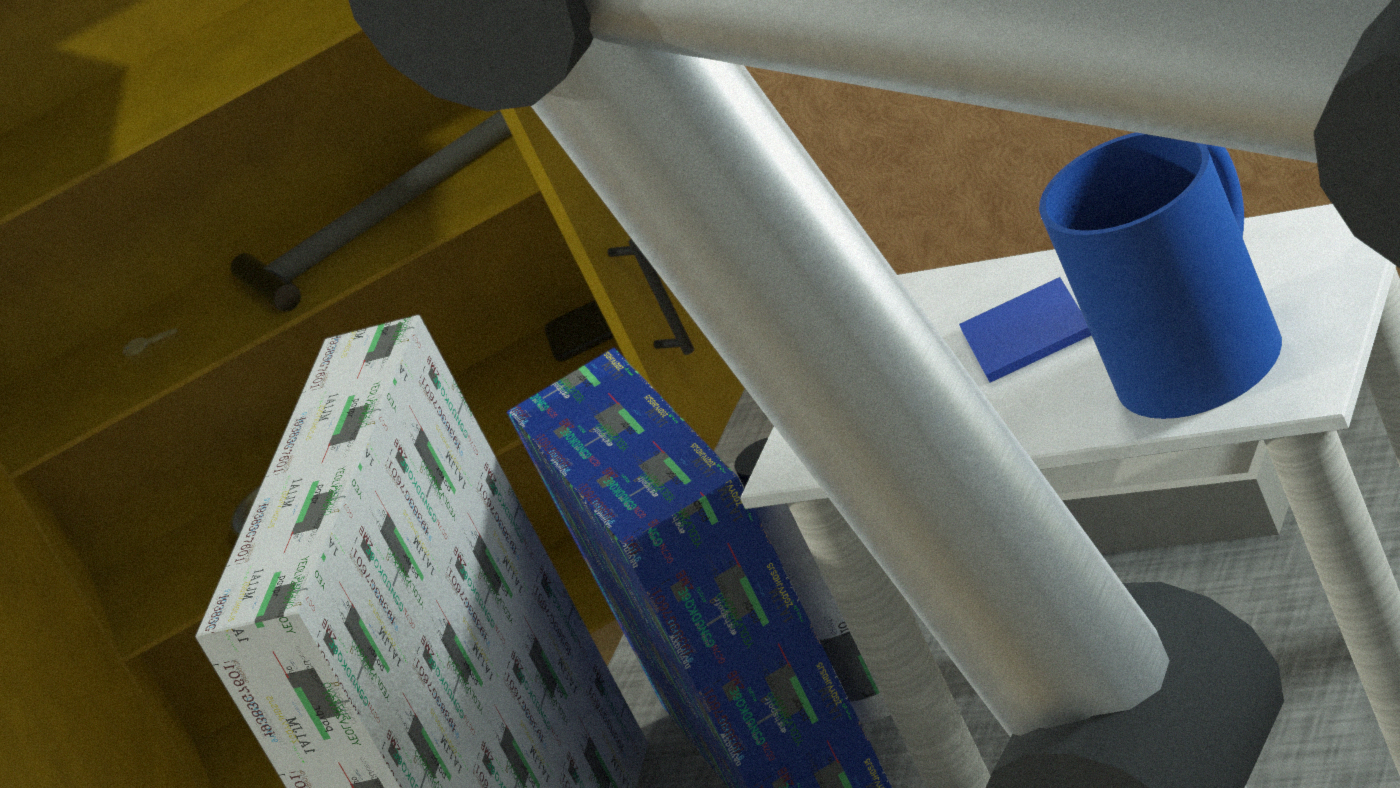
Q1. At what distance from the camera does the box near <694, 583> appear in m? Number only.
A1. 1.79

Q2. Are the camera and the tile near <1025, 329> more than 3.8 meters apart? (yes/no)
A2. No.

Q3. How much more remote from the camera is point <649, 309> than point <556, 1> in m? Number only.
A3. 2.02

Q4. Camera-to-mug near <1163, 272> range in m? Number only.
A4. 1.58

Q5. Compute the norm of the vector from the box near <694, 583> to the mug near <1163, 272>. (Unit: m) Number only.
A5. 0.32

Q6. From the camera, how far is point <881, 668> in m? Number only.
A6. 1.75

